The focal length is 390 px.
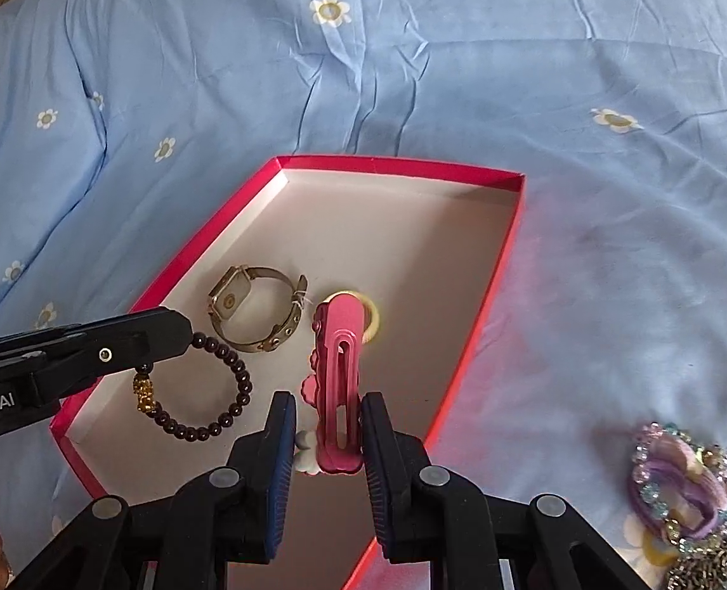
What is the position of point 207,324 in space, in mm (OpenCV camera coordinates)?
(-105, 20, 248)

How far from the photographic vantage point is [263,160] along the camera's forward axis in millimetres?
411

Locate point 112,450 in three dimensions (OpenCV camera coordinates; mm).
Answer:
(-158, 100, 197)

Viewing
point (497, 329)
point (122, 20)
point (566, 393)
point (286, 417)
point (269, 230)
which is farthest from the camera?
point (122, 20)

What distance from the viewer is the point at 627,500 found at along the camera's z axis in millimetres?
118

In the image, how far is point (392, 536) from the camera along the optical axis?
0.219ft

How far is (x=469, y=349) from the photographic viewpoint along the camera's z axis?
0.531 feet

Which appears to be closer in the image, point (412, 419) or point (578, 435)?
point (578, 435)

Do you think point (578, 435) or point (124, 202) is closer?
point (578, 435)

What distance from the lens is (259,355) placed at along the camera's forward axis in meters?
0.22

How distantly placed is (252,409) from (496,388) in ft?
0.41

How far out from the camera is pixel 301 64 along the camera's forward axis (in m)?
0.41

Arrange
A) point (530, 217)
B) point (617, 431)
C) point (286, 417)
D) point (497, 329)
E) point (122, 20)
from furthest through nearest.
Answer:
point (122, 20) > point (530, 217) > point (497, 329) > point (617, 431) > point (286, 417)

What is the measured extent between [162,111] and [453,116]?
0.48 metres

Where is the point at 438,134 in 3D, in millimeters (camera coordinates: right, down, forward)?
(65, -134, 304)

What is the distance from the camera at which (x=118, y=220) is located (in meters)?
0.44

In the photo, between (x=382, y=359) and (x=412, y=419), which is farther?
(x=382, y=359)

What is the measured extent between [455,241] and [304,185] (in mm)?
150

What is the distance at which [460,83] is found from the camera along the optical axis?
0.35m

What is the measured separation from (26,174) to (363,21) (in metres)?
0.65

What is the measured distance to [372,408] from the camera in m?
0.11

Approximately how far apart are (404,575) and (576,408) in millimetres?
103

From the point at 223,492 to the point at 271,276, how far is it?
0.20m
